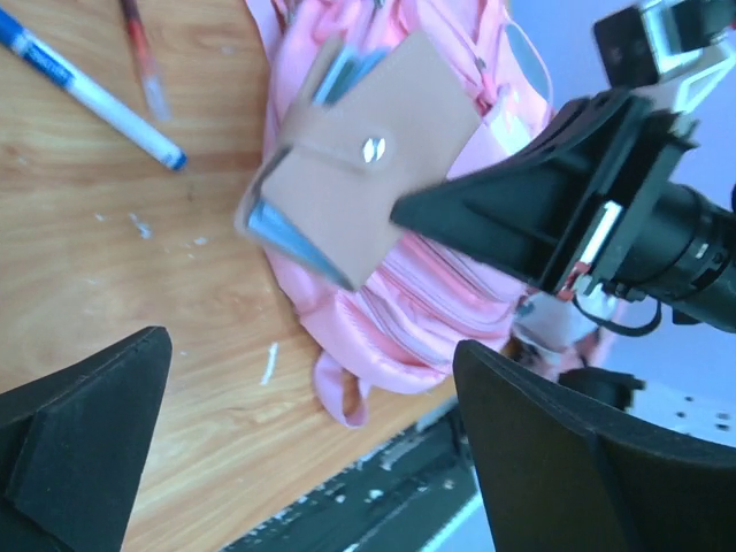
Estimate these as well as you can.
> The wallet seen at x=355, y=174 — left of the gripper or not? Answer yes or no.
No
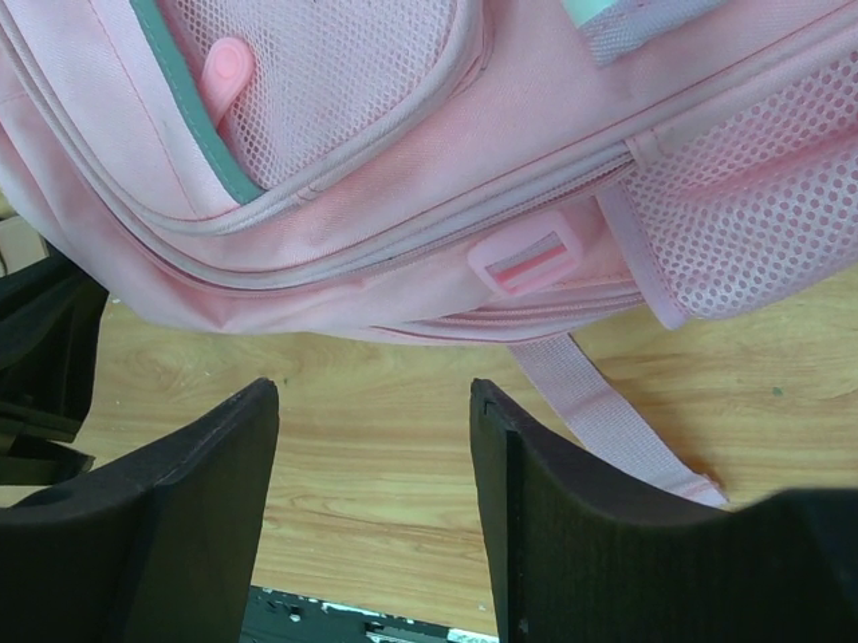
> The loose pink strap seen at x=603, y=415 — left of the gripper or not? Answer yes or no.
No
